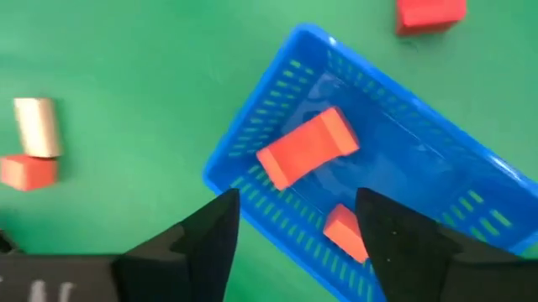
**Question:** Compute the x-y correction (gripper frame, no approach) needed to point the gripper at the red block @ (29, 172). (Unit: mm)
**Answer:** 264 mm to the left, 62 mm down

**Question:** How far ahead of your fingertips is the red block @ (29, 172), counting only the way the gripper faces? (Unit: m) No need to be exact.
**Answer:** 0.16 m

